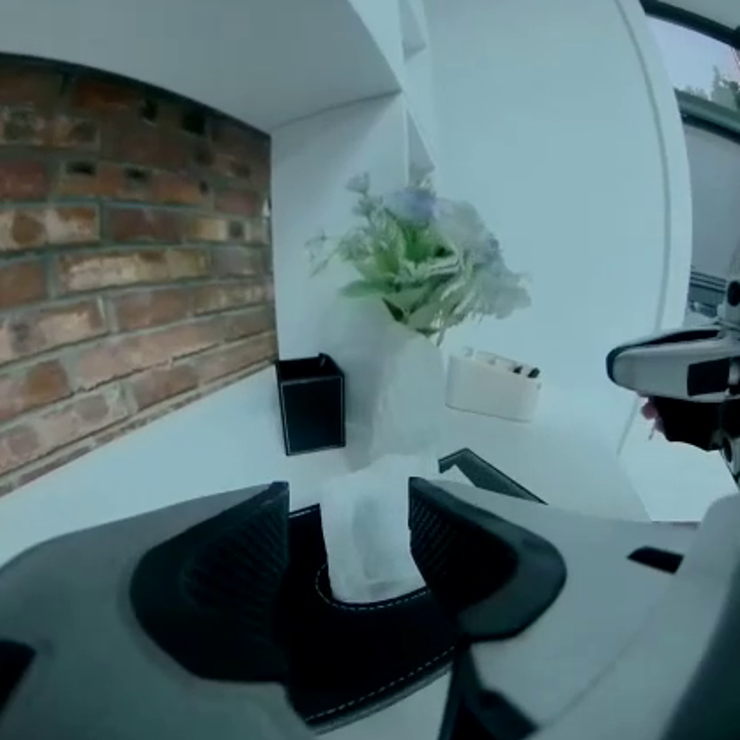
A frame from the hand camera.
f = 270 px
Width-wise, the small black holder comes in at 3 in.
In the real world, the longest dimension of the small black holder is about 6 in.
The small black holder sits 14 in from the camera.
